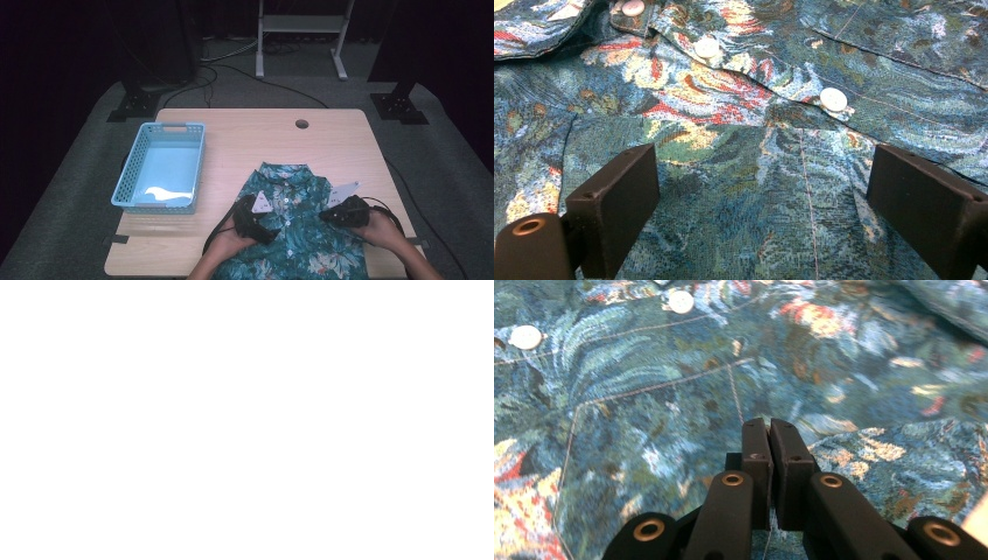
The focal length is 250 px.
Q1. I need the actual distance from the spot at (828,224) to the fabric at (744,123), not the on-screen one.
A1. 0.047 m.

Q2. I need the actual distance from the spot at (572,163) to the spot at (956,120), not the on-screen one.
A2. 0.163 m.

Q3. I need the actual distance from the spot at (828,52) to the spot at (935,122), not the on-screen one.
A3. 0.061 m.

Q4. I need the actual distance from the spot at (851,77) to the spot at (848,232), not the on-screen one.
A4. 0.080 m.

Q5. How far is the fabric at (744,123) from me, looking through this camera?
A5. 0.100 m.

Q6. I'd like the distance from the camera to the spot at (828,224).
A6. 0.083 m.

